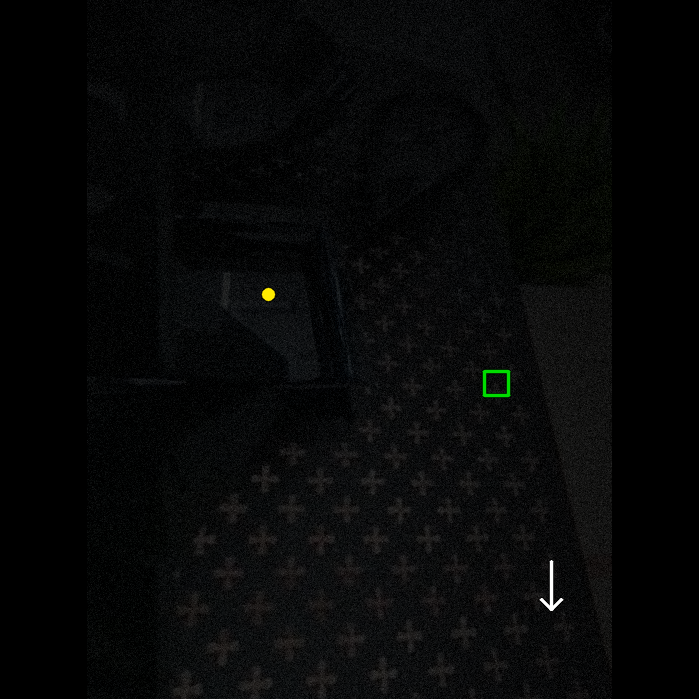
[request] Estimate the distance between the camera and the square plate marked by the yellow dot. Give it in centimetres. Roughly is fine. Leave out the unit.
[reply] 13
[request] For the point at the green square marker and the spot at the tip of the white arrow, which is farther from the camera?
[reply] point at the green square marker
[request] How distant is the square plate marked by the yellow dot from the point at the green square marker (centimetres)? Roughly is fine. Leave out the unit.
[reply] 9
